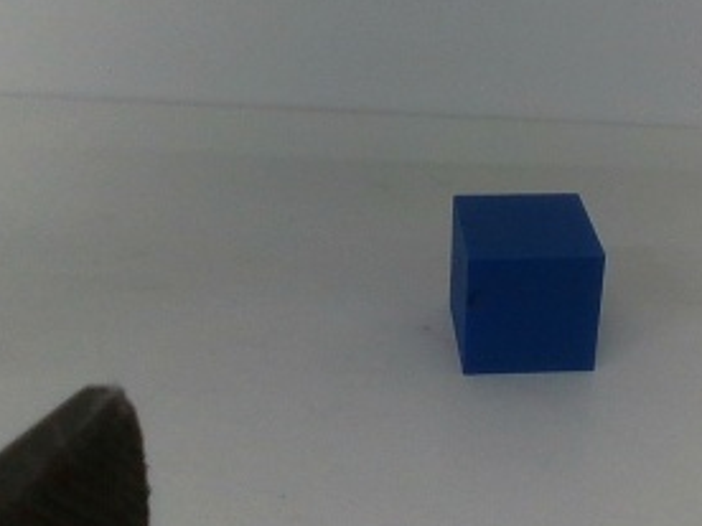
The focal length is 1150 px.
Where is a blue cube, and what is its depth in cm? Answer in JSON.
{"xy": [527, 255], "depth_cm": 41.1}
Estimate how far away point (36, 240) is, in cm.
52.1
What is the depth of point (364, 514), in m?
0.361
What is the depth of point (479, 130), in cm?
65.2
